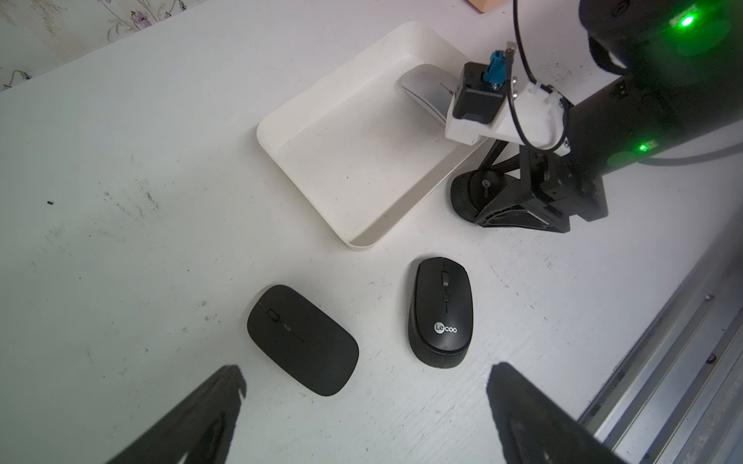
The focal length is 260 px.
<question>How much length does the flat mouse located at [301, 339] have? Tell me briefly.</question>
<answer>It comes to about 110 mm.</answer>
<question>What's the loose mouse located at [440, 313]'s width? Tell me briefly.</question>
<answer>About 60 mm, judging by the image.</answer>
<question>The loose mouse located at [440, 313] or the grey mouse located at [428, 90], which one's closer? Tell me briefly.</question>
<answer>The loose mouse, by the look of it.</answer>
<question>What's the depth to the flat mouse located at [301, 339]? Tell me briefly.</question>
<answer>It's about 241 mm away.</answer>
